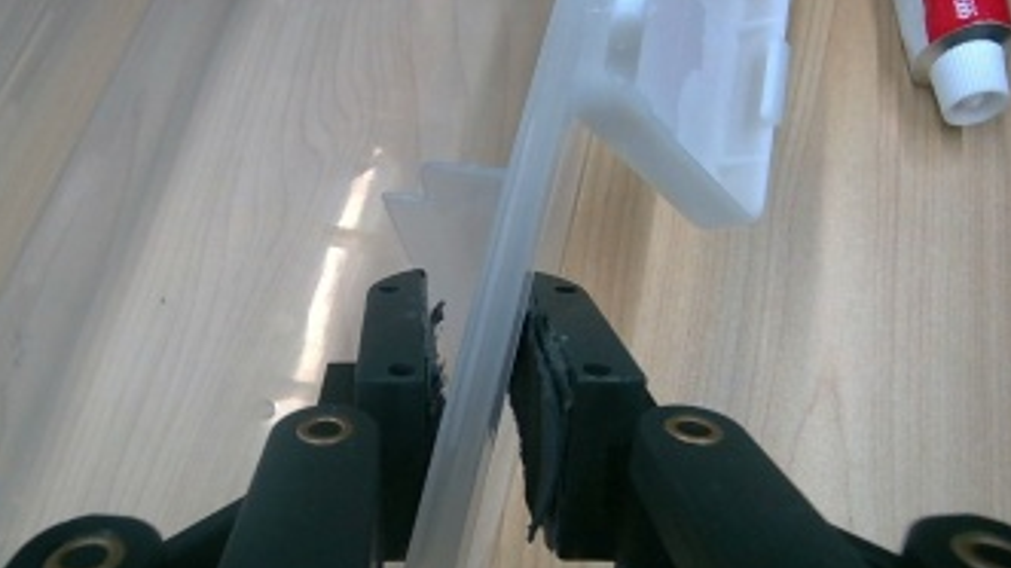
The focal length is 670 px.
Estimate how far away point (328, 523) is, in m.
0.06
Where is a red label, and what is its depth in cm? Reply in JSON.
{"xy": [969, 10], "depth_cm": 17.2}
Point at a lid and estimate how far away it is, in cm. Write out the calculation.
Location: (969, 77)
Opposite edges: (964, 45), (976, 123)
Size in pixels = sqrt((976 - 964)^2 + (123 - 45)^2) = 79 px
Real size: about 2.1 cm
Distance from the camera = focal length * real size / size in pixels = 670 * 2.1 / 79 = 17.8 cm
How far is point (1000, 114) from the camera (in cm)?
17.9
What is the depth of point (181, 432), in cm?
19.1
